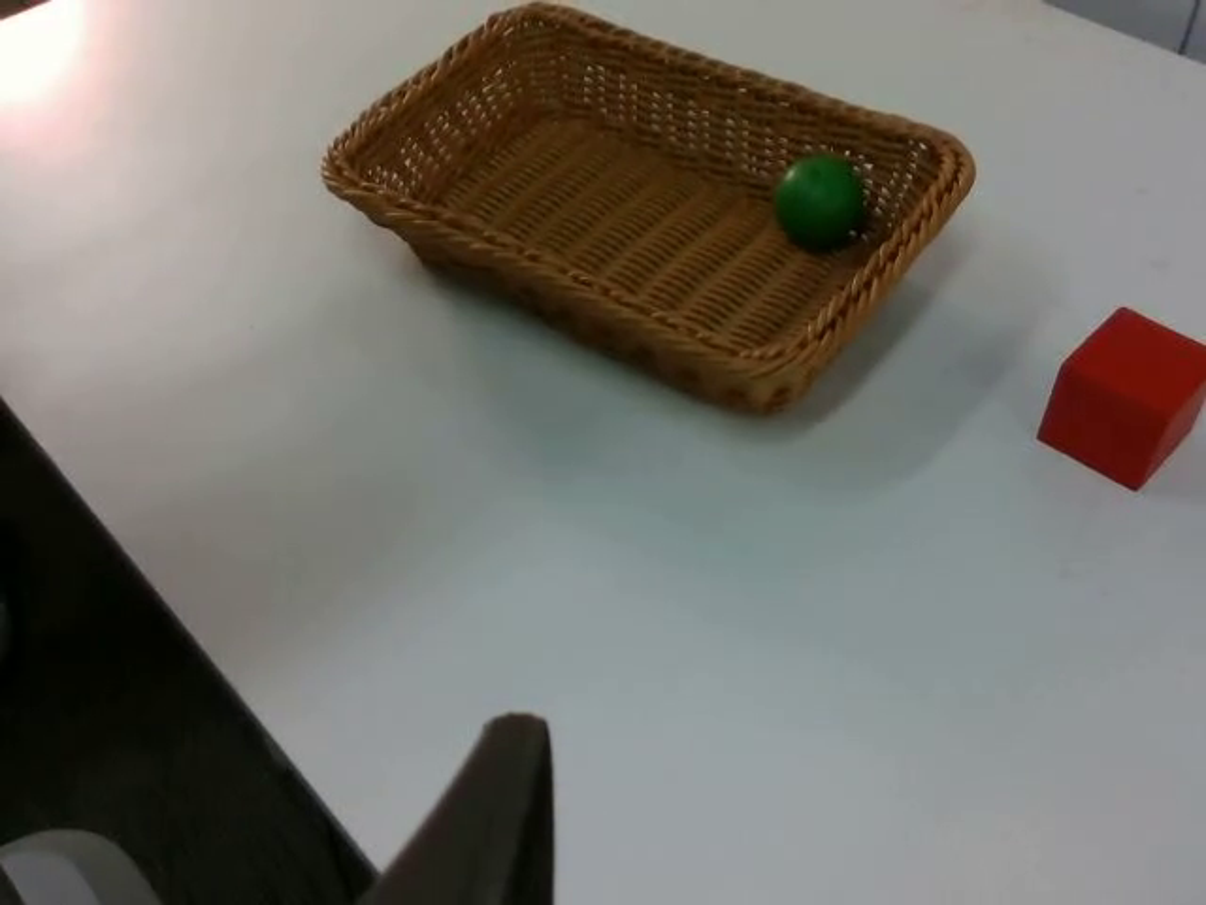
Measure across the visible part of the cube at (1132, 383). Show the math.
Real span ~ 6.7 cm
Edges: (1091, 467), (1162, 325)
Span in pixels = sqrt((1162 - 1091)**2 + (467 - 325)**2) = 159 px
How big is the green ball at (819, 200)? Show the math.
Real span ~ 4.6 cm
Edges: (819, 155), (819, 249)
Span in pixels = 249 - 155 = 94 px
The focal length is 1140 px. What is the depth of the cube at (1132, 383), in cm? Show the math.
Distance from the camera = focal length * real span / span in pixels = 1140 * 6.7 / 159 = 48.0 cm
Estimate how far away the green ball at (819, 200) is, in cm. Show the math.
Distance from the camera = focal length * real span / span in pixels = 1140 * 4.6 / 94 = 55.8 cm
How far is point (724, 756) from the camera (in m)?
0.43
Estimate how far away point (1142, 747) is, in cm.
42.3
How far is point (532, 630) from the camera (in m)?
0.47
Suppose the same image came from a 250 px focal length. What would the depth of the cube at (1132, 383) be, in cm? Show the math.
Distance from the camera = focal length * real span / span in pixels = 250 * 6.7 / 159 = 10.5 cm
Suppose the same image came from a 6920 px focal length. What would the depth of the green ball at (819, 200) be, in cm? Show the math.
Distance from the camera = focal length * real span / span in pixels = 6920 * 4.6 / 94 = 338.6 cm
